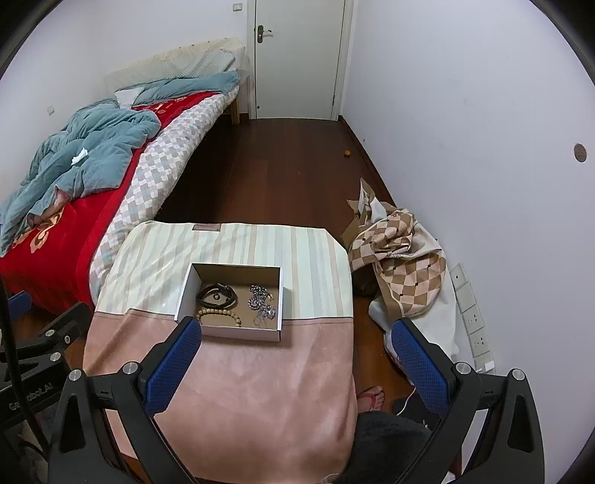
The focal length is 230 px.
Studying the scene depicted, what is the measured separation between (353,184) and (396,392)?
1236 mm

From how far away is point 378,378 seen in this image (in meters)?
0.736

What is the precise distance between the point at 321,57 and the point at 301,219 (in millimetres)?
1686

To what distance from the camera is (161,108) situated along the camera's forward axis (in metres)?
1.153

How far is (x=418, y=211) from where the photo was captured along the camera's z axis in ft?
3.247

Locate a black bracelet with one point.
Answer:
(218, 292)

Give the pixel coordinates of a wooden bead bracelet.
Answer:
(219,317)

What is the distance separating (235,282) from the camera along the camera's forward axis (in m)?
0.454

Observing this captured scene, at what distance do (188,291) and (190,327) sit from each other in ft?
1.080

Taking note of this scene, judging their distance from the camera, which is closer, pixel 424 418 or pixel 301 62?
pixel 424 418

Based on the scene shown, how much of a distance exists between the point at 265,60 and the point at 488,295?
2.352 metres

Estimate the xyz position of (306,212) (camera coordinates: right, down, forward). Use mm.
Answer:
(56, -225, 1258)

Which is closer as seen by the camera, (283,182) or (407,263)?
(407,263)

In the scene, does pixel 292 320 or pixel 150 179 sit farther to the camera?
pixel 150 179

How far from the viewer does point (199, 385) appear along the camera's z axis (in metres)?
0.334

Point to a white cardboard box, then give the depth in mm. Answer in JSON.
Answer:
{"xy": [184, 294], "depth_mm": 372}

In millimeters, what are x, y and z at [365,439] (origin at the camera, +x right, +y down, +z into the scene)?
(127, 342, 301)

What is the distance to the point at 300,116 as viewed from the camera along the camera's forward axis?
6.899 ft

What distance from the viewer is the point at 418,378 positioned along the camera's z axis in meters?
0.078

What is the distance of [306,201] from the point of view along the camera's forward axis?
131.0cm
